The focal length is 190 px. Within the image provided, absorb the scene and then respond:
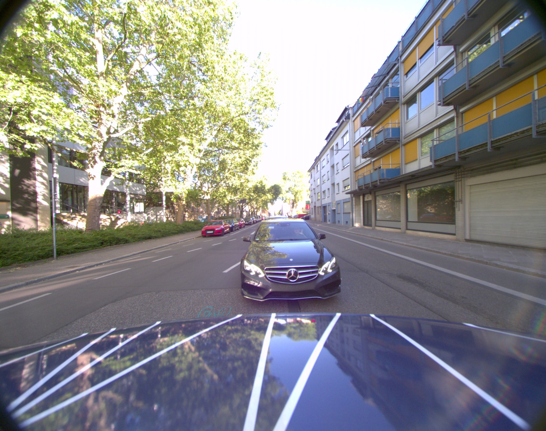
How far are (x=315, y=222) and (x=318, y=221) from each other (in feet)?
9.51

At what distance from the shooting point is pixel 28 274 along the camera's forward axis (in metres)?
6.23

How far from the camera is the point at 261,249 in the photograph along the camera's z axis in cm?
429

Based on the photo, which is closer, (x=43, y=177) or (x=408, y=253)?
(x=408, y=253)

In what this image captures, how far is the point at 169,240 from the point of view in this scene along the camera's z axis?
47.4ft

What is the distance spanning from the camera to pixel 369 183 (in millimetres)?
14755

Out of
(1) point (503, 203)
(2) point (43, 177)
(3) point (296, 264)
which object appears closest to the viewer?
(3) point (296, 264)

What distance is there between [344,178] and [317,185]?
16530 millimetres

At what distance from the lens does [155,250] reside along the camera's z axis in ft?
34.9

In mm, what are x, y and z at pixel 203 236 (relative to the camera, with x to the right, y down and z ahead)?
(-5932, 1625, 16156)

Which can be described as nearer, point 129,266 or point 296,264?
point 296,264

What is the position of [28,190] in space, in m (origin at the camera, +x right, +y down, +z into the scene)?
(-16.64, -1.81, 13.01)

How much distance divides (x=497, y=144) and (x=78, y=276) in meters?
14.4

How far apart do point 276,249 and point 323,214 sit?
33.3m

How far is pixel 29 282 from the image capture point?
5.52 meters

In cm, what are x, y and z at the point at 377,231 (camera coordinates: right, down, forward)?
(871, 116, 1618)

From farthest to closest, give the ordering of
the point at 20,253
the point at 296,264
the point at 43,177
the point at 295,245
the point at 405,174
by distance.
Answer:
the point at 43,177 → the point at 405,174 → the point at 20,253 → the point at 295,245 → the point at 296,264

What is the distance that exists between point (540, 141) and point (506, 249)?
4.12 metres

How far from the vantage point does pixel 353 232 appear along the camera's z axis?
16.6 meters

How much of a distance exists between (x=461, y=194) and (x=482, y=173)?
1.17 meters

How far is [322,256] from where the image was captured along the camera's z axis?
3.74 meters

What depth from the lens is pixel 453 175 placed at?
9.47 meters

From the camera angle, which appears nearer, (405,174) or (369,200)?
(405,174)
